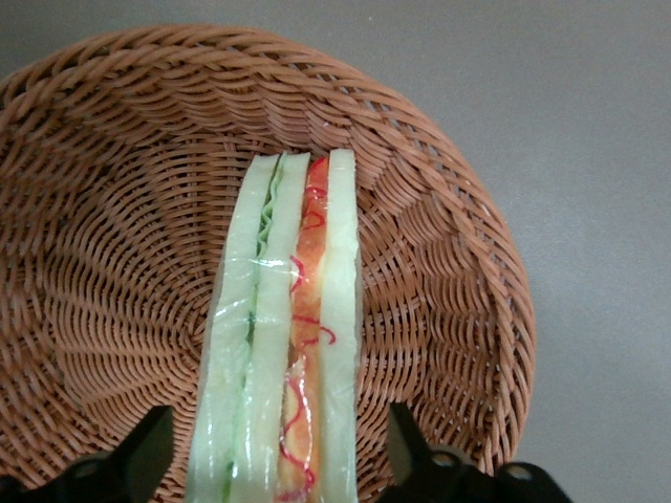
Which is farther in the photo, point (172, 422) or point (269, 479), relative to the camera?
point (172, 422)

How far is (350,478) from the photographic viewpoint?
4.78 inches

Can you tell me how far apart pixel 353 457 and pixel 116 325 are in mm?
164

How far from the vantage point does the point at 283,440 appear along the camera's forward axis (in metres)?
0.12

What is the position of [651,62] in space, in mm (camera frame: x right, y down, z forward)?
(153, -95, 199)

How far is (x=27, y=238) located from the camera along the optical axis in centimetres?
20.9

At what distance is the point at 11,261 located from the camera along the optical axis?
20.9 centimetres

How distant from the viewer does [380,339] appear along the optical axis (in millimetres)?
218

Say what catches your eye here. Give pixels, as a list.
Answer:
- small triangular clear-wrapped sandwich (281, 335)

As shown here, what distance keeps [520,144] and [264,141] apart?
0.13m

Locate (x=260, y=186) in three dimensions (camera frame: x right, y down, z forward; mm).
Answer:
(-32, -29, 169)

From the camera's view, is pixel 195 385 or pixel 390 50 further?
pixel 195 385

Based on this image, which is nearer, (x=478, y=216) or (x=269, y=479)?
(x=269, y=479)

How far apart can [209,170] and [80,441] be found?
0.18 m

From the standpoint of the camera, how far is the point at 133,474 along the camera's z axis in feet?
0.36

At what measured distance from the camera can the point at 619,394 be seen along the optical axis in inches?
9.43

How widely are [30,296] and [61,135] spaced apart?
0.10 meters

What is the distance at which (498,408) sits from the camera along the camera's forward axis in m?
0.18
